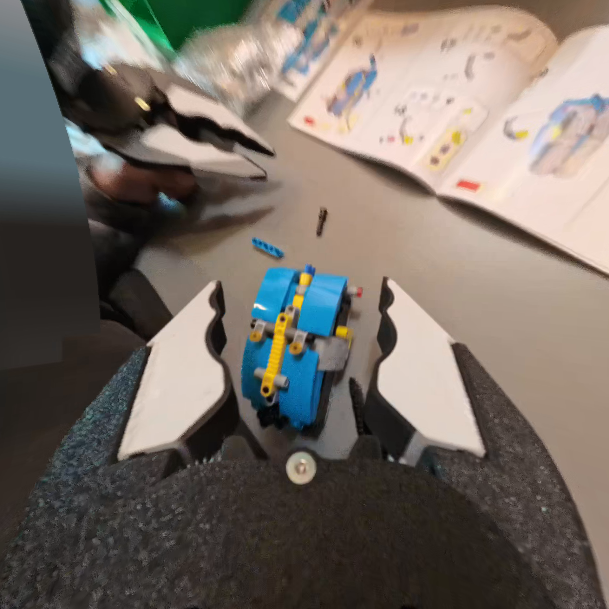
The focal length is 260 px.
1. What's the front-to-back distance from the spot at (367, 257) to the beam seen at (267, 247), relative to the camera?
The beam seen at (267, 247) sits 3.6cm further back.
2. What's the front-to-back distance from the spot at (384, 147) to the spot at (306, 60), relative to the camera?
The spot at (306, 60) sits 7.0cm further back.
3. how much farther is the spot at (344, 81) compared to the spot at (132, 77)
The spot at (344, 81) is 3.7cm farther back.
4. Let me know the depth of the pin seen at (321, 220).
I'd say 23.8cm.
5. At what distance from the camera does the spot at (280, 184) appear?
The depth is 27.2cm.
6. Determine whether the spot at (357, 332) is located at a distance greater than 40cm from the camera. Return a boolean.
false
7. Give the 3D distance separating the pin seen at (321, 220) and the beam seen at (267, 247).
Looks like 6.0cm.
8. Distance between the spot at (344, 81) and the spot at (367, 257) please
18.4cm
